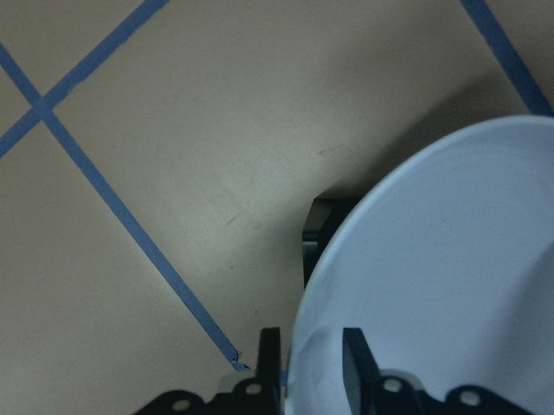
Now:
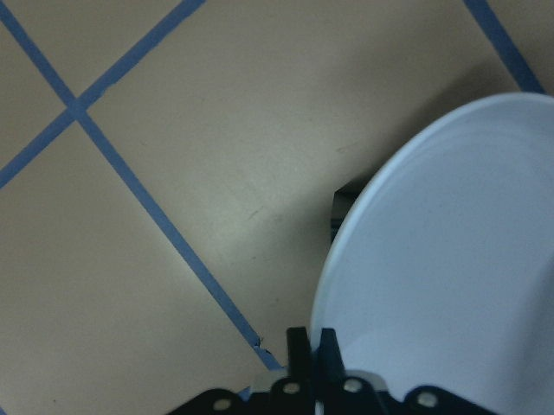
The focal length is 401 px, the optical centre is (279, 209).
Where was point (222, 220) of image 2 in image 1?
[197, 227]
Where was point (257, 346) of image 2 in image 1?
[235, 361]
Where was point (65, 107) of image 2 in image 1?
[30, 107]
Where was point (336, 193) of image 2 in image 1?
[315, 199]
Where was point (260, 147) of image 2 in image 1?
[238, 149]
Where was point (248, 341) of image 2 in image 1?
[225, 355]
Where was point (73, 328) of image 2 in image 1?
[40, 341]
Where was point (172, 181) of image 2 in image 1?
[144, 186]
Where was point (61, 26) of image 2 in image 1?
[26, 19]
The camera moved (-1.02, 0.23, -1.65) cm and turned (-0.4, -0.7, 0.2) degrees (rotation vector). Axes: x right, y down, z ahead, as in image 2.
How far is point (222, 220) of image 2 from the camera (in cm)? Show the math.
Match in image 1: (197, 227)
Lens distortion: small
Corrected for the turn = (197, 227) rotated by (0.4, 0.7, -0.2) degrees = (202, 224)
Disparity in x = 202 - 222 = -20 px
Pixels from centre = 202 - 279 = -77 px
Depth = (focal length * move right - pixels from centre * move ahead) / disparity = (401 * (-1.02) - (-77) * (-1.65)) / (-20) = (-409.02 - 127.05) / (-20) = -536.07 / (-20) = 26.8 cm
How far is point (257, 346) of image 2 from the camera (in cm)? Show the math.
Match in image 1: (235, 361)
Lens distortion: small
Corrected for the turn = (235, 361) rotated by (0.4, 0.7, -0.2) degrees = (241, 358)
Disparity in x = 241 - 257 = -16 px
Pixels from centre = 241 - 279 = -38 px
Depth = (focal length * move right - pixels from centre * move ahead) / disparity = (401 * (-1.02) - (-38) * (-1.65)) / (-16) = (-409.02 - 62.7) / (-16) = -471.72 / (-16) = 29.5 cm
